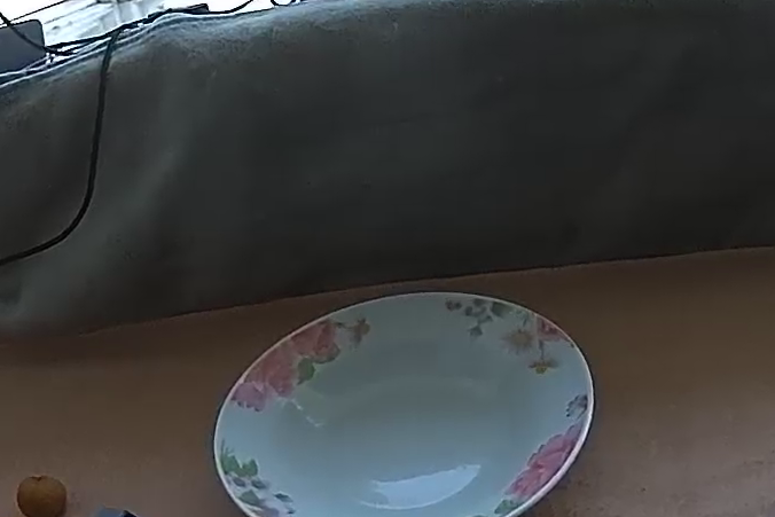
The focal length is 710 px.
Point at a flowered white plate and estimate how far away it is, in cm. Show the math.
Position in the image: (407, 421)
Edges: (219, 471), (589, 378)
Apparent size = sqrt((589 - 219)**2 + (471 - 378)**2) = 382 px
Physical size ~ 17.5 cm
Distance from the camera = focal length * physical size / apparent size = 710 * 17.5 / 382 = 32.5 cm
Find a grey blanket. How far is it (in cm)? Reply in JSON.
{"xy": [432, 132], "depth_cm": 38.1}
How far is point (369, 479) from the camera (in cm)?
32.3
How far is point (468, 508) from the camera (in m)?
0.286
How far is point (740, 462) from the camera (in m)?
0.301
